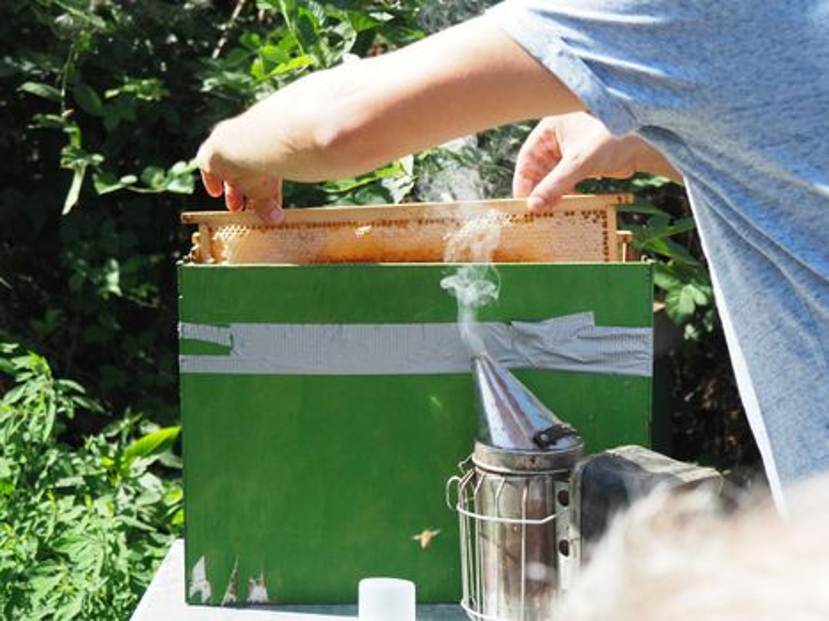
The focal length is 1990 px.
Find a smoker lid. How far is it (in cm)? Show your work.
Position in the image: (519, 416)
Edges: (473, 373), (574, 462)
Size in the image = √((574 - 473)² + (462 - 373)²) = 135 px
Physical size ≈ 12.3 cm
Depth = focal length · physical size / size in the image = 1990 · 12.3 / 135 = 181.3 cm
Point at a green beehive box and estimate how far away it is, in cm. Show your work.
Position in the image: (357, 430)
Edges: (187, 494), (648, 302)
Size in the image = √((648 - 187)² + (494 - 302)²) = 499 px
Physical size ≈ 47.8 cm
Depth = focal length · physical size / size in the image = 1990 · 47.8 / 499 = 190.6 cm
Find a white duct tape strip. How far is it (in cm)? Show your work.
Position in the image: (418, 348)
Edges: (180, 359), (652, 345)
Size in the image = √((652 - 180)² + (359 - 345)²) = 472 px
Physical size ≈ 44.8 cm
Depth = focal length · physical size / size in the image = 1990 · 44.8 / 472 = 188.9 cm
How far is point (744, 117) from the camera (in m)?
1.453
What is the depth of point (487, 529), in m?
1.810
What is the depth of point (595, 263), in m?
1.860
